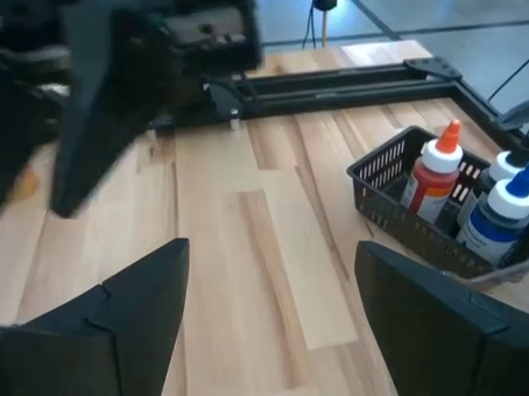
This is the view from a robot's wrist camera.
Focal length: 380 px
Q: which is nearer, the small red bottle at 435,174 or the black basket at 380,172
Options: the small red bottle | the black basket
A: the small red bottle
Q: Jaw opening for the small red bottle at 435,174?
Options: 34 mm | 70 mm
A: 34 mm
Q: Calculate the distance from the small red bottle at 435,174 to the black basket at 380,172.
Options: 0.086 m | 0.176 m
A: 0.086 m
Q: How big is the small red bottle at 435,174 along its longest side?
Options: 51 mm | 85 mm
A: 85 mm
